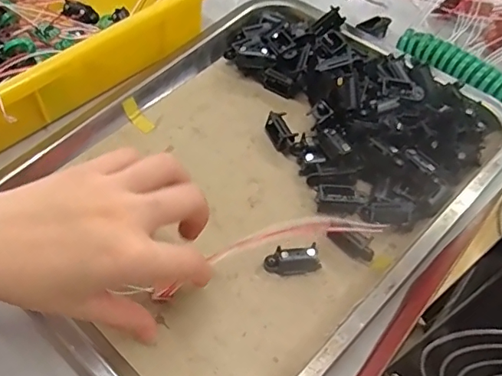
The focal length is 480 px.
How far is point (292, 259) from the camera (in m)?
0.317
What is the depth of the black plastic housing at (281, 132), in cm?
38.2
